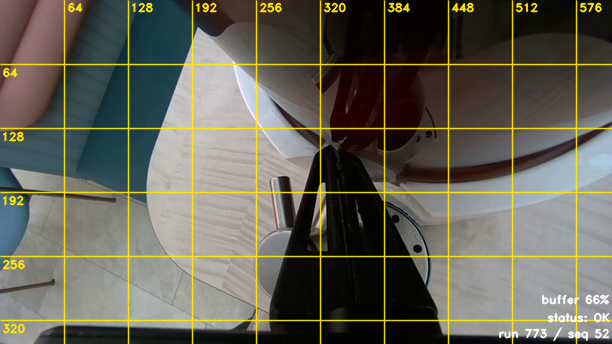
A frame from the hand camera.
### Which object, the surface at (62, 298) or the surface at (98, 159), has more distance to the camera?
I'd go with the surface at (62, 298).

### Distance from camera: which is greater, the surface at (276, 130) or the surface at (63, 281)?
It would be the surface at (63, 281).

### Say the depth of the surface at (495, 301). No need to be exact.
It's 12 inches away.

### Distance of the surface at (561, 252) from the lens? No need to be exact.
Its depth is about 11 inches.

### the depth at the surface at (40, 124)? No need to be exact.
Around 33 inches.

